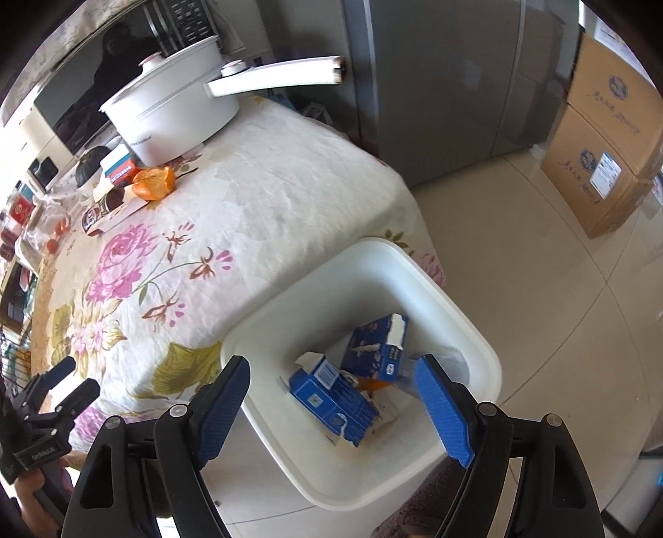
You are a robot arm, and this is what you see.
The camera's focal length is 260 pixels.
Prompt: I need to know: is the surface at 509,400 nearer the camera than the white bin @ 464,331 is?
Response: Nope

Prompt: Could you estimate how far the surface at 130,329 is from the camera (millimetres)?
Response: 215 mm

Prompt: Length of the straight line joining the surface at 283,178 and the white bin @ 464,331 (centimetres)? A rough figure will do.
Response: 25 cm

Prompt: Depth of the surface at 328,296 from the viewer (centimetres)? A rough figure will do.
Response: 30 cm

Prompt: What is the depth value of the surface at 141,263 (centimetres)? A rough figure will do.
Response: 25 cm

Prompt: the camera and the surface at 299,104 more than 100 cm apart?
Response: Nope

